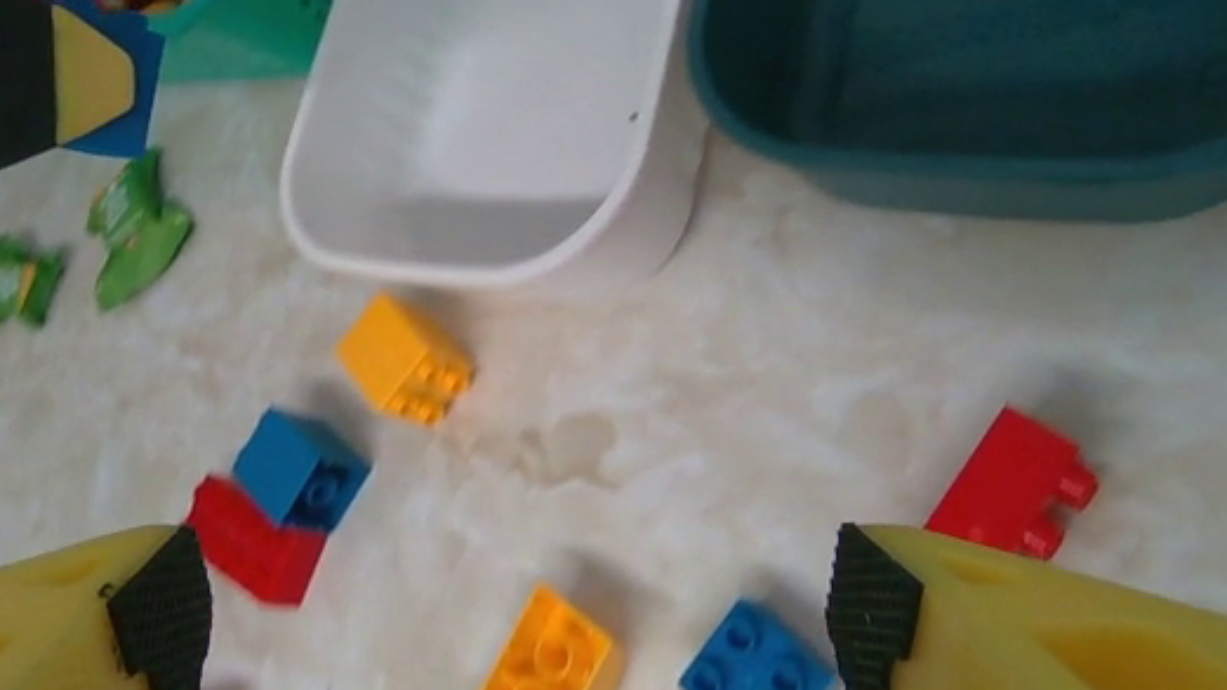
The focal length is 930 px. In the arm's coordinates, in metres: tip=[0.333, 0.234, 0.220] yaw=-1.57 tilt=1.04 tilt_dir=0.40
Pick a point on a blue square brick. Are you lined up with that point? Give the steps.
Blue square brick: pixel (300, 467)
Spot straight below the gripper: (943, 644)
Offset right in the picture ≈ -0.213 m
Offset up in the picture ≈ 0.067 m
Picture right, in the arm's axes = (cos(yaw), sin(yaw)) = (cos(-1.57), sin(-1.57)) = (0.001, -1.000)
Picture up, in the arm's axes = (-sin(yaw), cos(yaw)) = (1.000, 0.001)
Move = offset right * picture right + offset up * picture up = -0.213 * (0.001, -1.000) + 0.067 * (1.000, 0.001) = (0.067, 0.213) m
Target = tip + move = (0.333, 0.234) + (0.067, 0.213) = (0.400, 0.447) m
Distance to move = sqrt(0.067^2 + 0.213^2) = 0.223 m
Lined up (within 0.02 m)? 0.223 >= 0.02, so no
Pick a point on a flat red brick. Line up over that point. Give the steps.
Flat red brick: pixel (253, 542)
Spot straight below the gripper: (943, 644)
Offset right in the picture ≈ -0.248 m
Offset up in the picture ≈ 0.043 m
Picture right, in the arm's axes = (cos(yaw), sin(yaw)) = (cos(-1.57), sin(-1.57)) = (0.001, -1.000)
Picture up, in the arm's axes = (-sin(yaw), cos(yaw)) = (1.000, 0.001)
Move = offset right * picture right + offset up * picture up = -0.248 * (0.001, -1.000) + 0.043 * (1.000, 0.001) = (0.043, 0.248) m
Target = tip + move = (0.333, 0.234) + (0.043, 0.248) = (0.376, 0.482) m
Distance to move = sqrt(0.043^2 + 0.248^2) = 0.252 m
Already lined up (within 0.02 m)? 0.252 >= 0.02, so no
